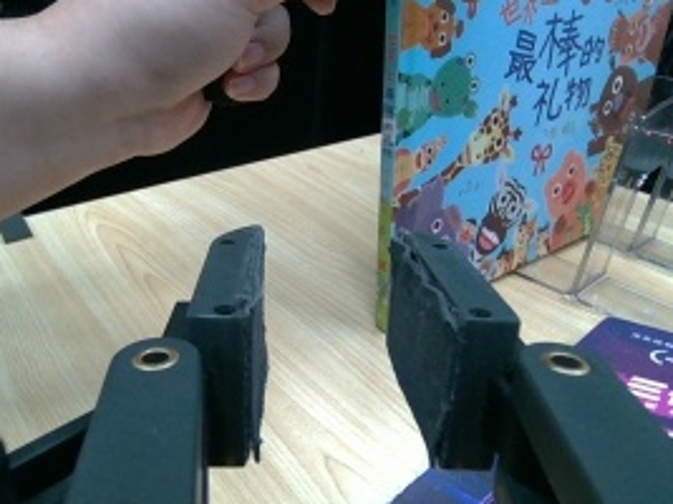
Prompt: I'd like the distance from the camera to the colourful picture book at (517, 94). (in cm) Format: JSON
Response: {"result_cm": 33.2}

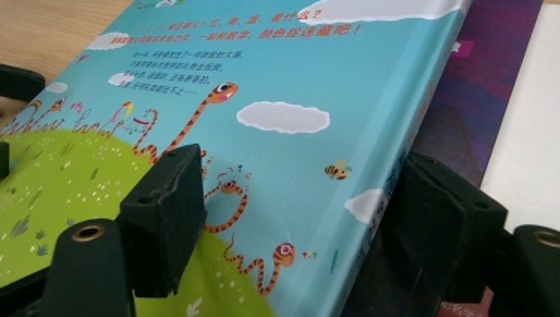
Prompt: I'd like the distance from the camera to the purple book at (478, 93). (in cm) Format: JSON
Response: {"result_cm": 13.5}

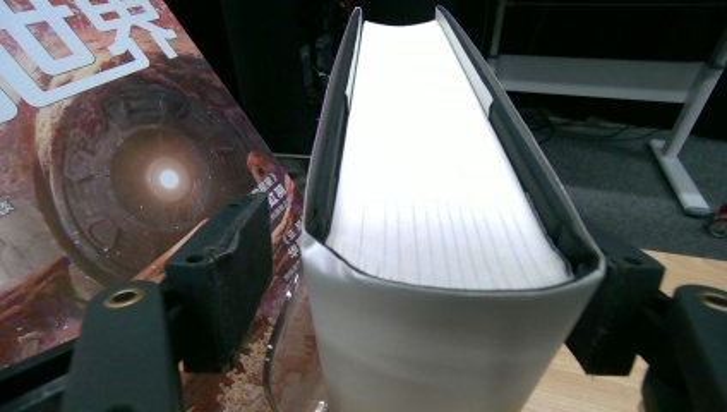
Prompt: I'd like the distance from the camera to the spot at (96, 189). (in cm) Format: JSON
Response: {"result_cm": 15.6}

